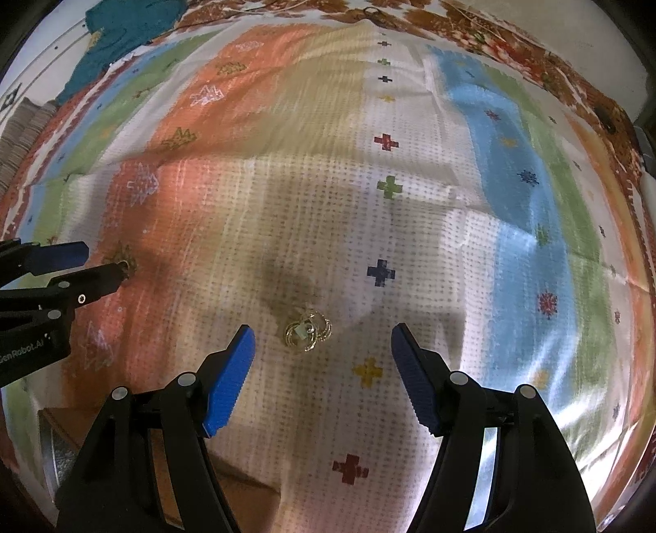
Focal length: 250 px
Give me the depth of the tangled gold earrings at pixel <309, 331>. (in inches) The depth is 5.2 in.
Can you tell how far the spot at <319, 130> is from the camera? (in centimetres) Somewhere near 17.7 cm.
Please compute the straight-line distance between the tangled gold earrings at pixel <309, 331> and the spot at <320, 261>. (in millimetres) The distance is about 40 mm.
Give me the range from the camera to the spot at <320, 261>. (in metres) 0.145 m from the camera.
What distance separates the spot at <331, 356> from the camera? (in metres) About 0.127 m from the camera.
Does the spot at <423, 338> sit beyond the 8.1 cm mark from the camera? Yes.
